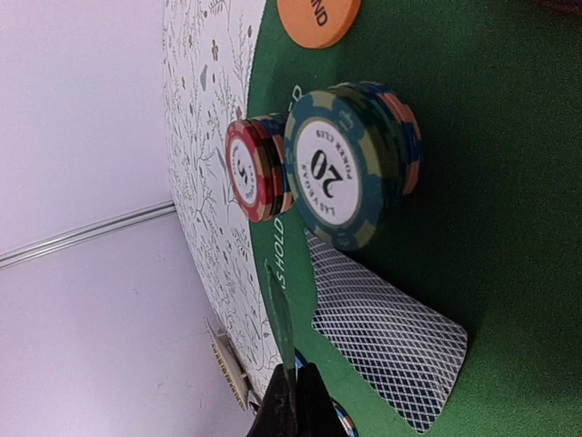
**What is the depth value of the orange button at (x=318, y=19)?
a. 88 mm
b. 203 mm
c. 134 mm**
a. 88 mm

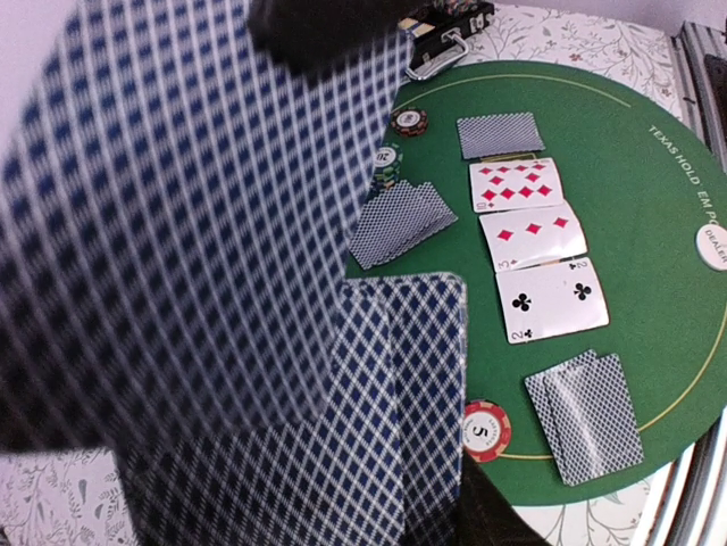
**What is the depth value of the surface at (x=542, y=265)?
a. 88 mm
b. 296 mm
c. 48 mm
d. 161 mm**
b. 296 mm

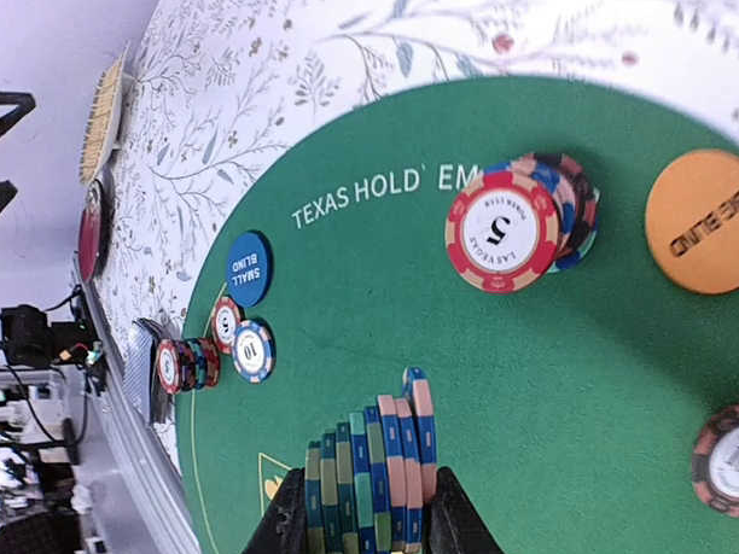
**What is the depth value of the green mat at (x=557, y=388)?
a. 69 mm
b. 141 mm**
b. 141 mm

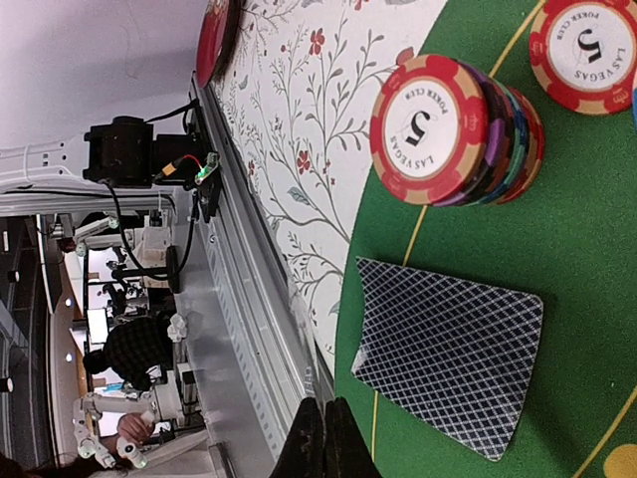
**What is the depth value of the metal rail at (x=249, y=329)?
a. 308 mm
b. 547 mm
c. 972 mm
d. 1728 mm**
a. 308 mm

